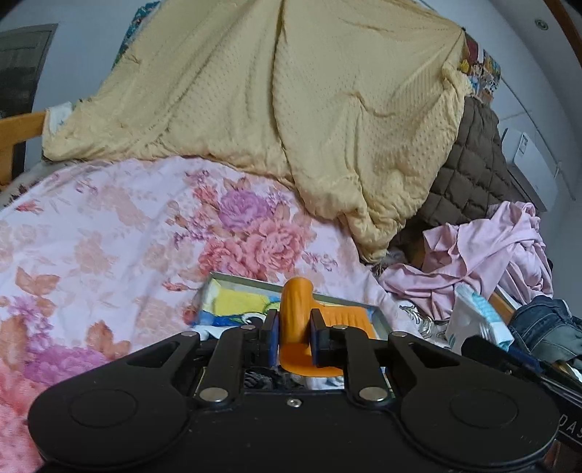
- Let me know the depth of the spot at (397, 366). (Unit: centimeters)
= 8
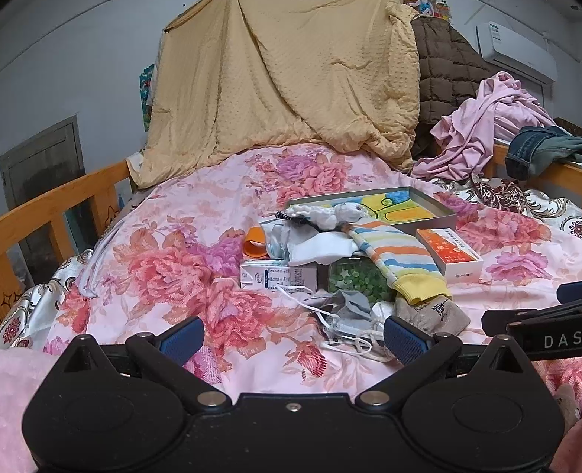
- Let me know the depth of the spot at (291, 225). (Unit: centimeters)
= 42
